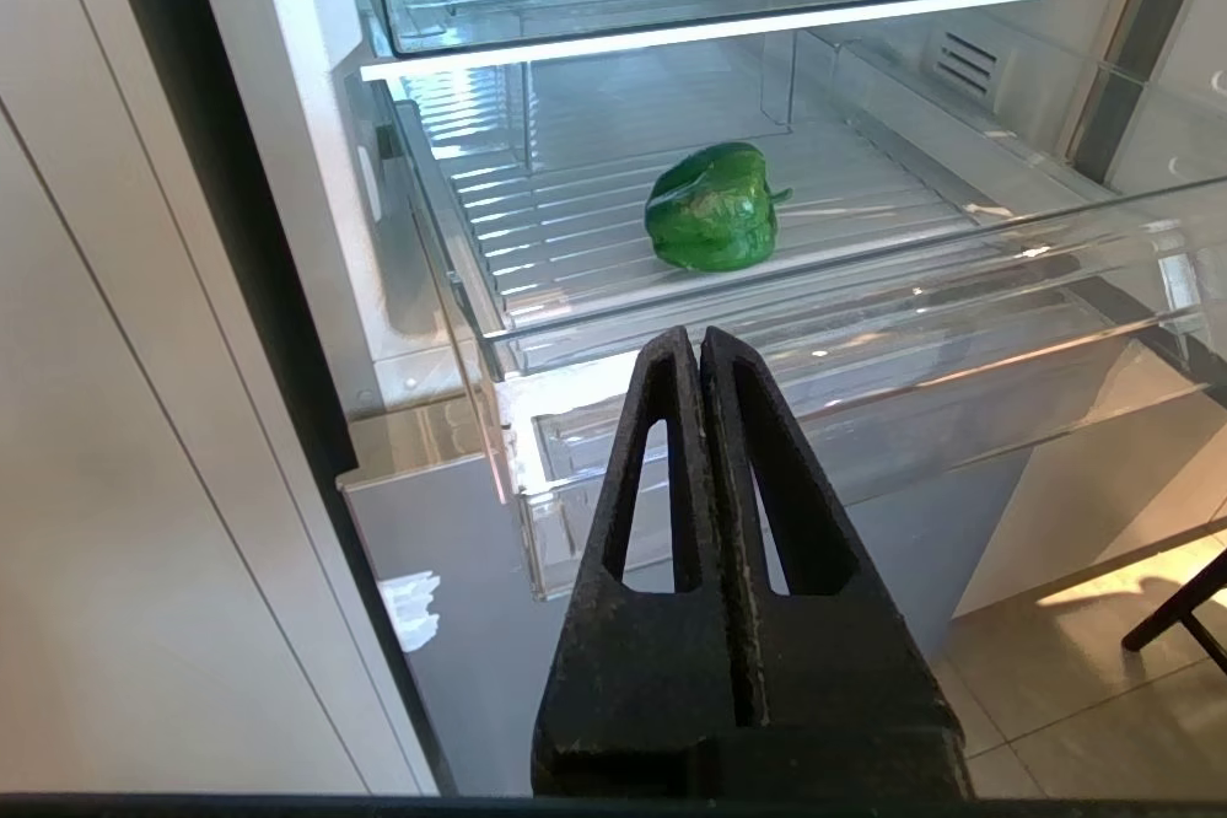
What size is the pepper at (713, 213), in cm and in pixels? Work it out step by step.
Actual size ~ 8.5 cm
Opposite edges: (697, 269), (735, 142)
Size in the image = sqrt((735 - 697)**2 + (269 - 142)**2) = 133 px
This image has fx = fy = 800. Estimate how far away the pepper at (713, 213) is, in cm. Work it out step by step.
Depth = focal length * actual size / size in the image = 800 * 8.5 / 133 = 51.1 cm
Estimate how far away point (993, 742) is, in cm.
114.5
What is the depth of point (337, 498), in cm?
63.5
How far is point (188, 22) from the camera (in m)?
0.404
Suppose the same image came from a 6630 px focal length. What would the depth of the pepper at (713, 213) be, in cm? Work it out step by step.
Depth = focal length * actual size / size in the image = 6630 * 8.5 / 133 = 423.7 cm
